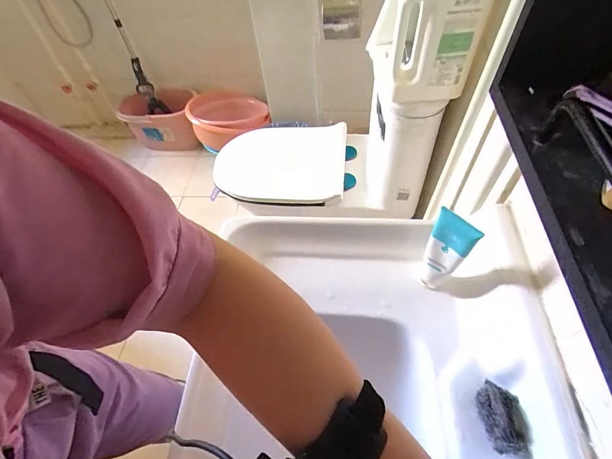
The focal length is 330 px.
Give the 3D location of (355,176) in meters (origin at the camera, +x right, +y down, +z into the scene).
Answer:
(0.163, -0.175, 1.087)

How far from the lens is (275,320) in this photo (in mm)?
232

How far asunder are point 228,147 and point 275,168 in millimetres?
213

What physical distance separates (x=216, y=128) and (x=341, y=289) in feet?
3.819

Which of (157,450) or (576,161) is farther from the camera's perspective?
(157,450)

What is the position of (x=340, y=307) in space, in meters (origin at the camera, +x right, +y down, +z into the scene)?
(0.056, 0.127, 0.541)

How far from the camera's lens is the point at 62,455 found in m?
0.392

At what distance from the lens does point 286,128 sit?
124.8 cm

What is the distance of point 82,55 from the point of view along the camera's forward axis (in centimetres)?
153.8

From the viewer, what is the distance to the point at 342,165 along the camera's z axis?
1321mm

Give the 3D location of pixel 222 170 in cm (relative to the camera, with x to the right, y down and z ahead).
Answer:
(-35.0, -24.8, 139.2)

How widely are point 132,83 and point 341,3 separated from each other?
106.7 centimetres

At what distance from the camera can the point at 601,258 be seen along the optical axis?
218 mm

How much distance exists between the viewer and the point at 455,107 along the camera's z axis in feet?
2.400

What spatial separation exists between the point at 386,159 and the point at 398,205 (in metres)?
0.164

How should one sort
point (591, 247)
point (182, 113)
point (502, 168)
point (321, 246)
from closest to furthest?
point (591, 247) → point (502, 168) → point (321, 246) → point (182, 113)

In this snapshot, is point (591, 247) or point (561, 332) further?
point (561, 332)

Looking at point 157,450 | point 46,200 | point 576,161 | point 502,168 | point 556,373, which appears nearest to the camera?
point 46,200

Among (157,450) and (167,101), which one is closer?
(157,450)

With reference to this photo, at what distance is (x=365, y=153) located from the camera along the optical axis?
1072 millimetres

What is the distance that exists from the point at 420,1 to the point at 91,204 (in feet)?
2.055

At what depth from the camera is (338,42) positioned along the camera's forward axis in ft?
3.765

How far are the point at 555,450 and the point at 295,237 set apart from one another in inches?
17.20
